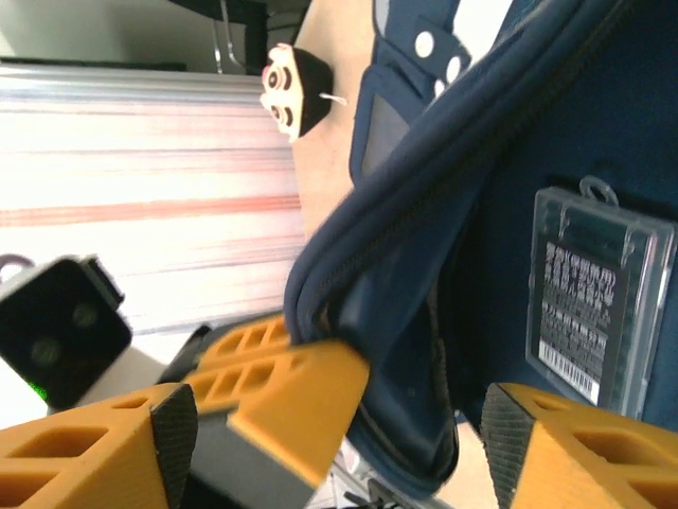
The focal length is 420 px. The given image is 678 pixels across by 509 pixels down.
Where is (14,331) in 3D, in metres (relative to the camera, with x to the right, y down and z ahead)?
(-0.095, 0.023, 0.119)

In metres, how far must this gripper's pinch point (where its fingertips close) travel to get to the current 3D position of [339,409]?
0.023

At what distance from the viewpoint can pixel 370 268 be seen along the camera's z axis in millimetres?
119

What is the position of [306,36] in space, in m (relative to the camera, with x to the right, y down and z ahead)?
(-0.059, -0.369, 0.701)

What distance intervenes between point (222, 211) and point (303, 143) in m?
0.213

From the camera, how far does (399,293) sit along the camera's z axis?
0.420 ft

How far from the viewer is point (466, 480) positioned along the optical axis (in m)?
0.403

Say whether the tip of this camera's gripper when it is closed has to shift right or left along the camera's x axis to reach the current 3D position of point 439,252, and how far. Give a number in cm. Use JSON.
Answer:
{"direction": "right", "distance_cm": 2.9}

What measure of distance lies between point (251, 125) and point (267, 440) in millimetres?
849

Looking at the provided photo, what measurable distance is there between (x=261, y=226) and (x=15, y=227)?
1.384 ft

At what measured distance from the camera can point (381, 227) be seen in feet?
0.349

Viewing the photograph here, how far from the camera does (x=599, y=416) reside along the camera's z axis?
0.074 m

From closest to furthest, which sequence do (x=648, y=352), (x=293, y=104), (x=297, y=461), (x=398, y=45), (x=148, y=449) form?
(x=148, y=449), (x=297, y=461), (x=648, y=352), (x=398, y=45), (x=293, y=104)

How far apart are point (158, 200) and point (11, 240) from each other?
0.800 ft

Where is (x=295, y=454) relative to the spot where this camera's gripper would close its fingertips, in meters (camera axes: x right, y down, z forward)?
(-0.013, 0.016, 0.012)

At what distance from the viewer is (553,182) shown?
17.5cm

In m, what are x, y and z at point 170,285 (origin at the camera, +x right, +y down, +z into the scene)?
(-0.321, 0.061, 0.774)

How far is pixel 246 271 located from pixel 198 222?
134 mm

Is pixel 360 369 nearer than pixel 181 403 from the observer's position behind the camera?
No

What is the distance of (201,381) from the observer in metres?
0.141

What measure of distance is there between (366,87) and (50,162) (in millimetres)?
660

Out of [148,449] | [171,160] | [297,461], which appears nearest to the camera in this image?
[148,449]

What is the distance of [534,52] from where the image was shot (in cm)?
9.3

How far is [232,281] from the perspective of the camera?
815mm

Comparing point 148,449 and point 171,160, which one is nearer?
point 148,449

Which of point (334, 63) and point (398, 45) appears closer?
point (398, 45)

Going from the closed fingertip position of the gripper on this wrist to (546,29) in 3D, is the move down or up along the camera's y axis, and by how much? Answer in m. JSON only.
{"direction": "up", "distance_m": 0.086}
